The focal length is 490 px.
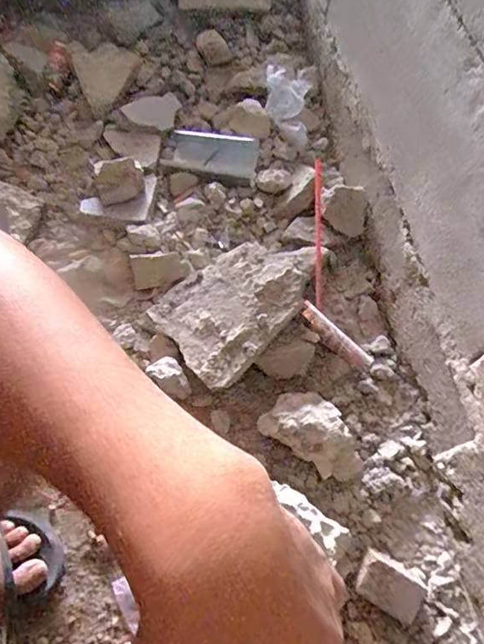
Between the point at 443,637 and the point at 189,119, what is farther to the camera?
the point at 189,119

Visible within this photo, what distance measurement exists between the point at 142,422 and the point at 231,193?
24.79 inches

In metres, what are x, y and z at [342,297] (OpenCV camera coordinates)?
(0.143, -0.036, 0.695)

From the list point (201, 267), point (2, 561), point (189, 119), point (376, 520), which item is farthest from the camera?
point (189, 119)

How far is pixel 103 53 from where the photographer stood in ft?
2.379

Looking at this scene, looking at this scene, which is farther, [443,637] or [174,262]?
[174,262]

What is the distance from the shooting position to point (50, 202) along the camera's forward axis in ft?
2.452

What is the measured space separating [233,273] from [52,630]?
1.500 ft

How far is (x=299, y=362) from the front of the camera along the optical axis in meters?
0.627

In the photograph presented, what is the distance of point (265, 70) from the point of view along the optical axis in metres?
0.789

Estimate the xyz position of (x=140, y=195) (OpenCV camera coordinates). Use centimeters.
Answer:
(-15.7, -19.7, 74.8)

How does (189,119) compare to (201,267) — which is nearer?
(201,267)

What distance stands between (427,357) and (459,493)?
15.5 cm

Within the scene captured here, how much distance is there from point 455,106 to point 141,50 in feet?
1.795

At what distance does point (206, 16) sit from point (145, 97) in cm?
18.7

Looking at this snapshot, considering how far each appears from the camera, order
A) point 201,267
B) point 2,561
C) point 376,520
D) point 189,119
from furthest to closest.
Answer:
1. point 189,119
2. point 201,267
3. point 376,520
4. point 2,561

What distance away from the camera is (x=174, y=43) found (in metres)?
0.854

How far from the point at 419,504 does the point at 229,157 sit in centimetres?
58.2

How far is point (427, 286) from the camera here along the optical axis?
563mm

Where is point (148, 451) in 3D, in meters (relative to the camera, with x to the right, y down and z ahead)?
(-0.029, 0.040, 0.150)

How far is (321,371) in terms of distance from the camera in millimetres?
635

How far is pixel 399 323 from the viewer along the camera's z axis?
25.52 inches

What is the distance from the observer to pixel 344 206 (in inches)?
27.55
